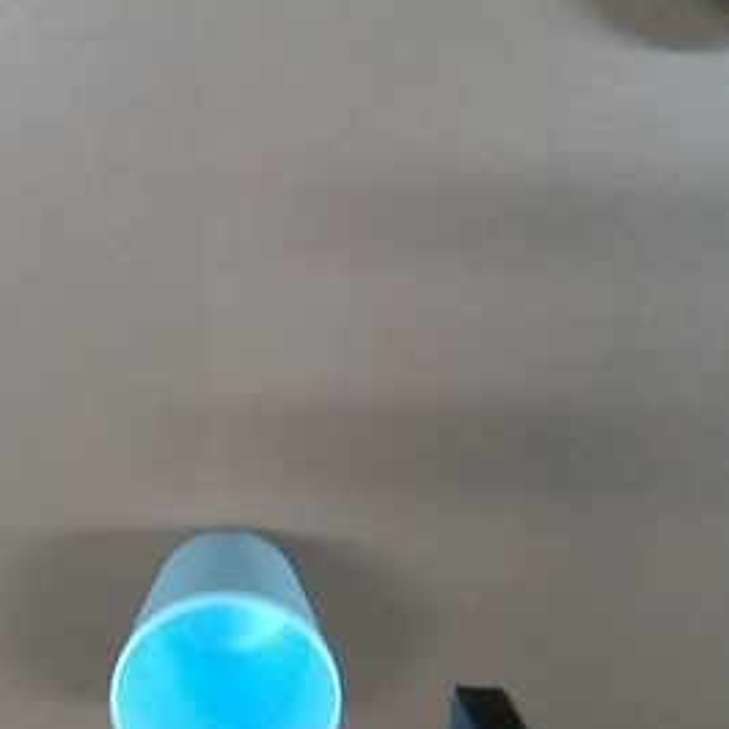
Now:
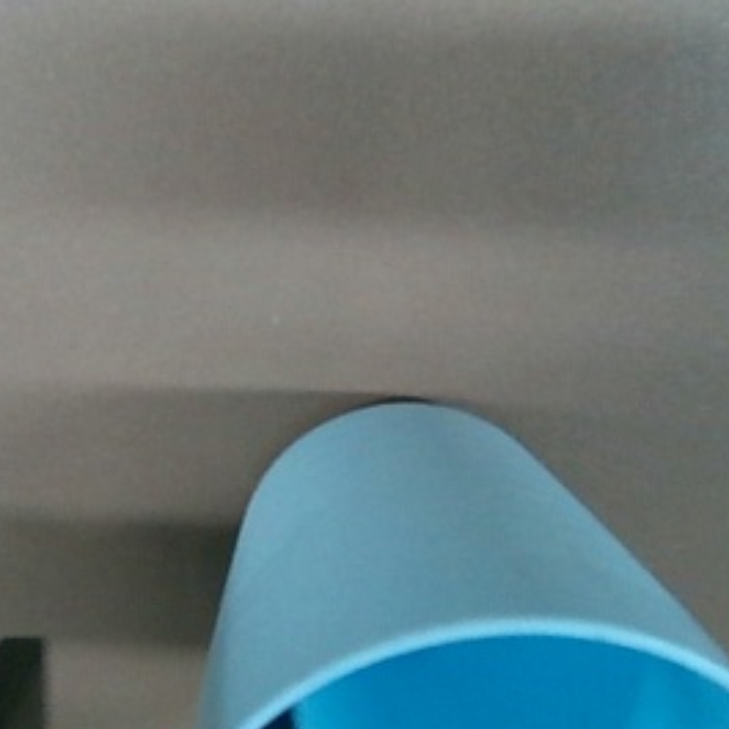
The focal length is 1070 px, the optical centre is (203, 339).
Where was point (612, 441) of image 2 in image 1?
[316, 538]
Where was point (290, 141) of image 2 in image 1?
[163, 417]
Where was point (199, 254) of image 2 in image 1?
[129, 464]
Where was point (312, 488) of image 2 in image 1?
[176, 562]
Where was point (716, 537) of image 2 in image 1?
[371, 581]
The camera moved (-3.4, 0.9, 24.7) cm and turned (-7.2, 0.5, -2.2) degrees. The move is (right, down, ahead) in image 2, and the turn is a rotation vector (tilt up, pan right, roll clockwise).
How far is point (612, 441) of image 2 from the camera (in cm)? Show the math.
In image 1: (316, 538)
Lens distortion: small
Without the rotation = (316, 538) rotated by (7.2, -0.5, 2.2) degrees = (300, 405)
Shift in x = 300 - 612 = -312 px
Pixels from centre = 300 - 203 = 97 px
Depth = (focal length · move right - pixels from centre · move ahead) / shift = (1070 · (-3.4) - 97 · 24.7) / (-312) = (-3638 - 2395.9) / (-312) = -6033.9 / (-312) = 19.3 cm
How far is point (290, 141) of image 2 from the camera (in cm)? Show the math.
In image 1: (163, 417)
Lens distortion: small
Without the rotation = (163, 417) rotated by (7.2, -0.5, 2.2) degrees = (153, 281)
Shift in y = 281 - 141 = 140 px
Pixels from centre = 281 - 339 = -58 px
Depth = (focal length · move down - pixels from centre · move ahead) / shift = (1070 · 0.9 - (-58) · 24.7) / 140 = (963 - (-1432.6)) / 140 = 2395.6 / 140 = 17.1 cm
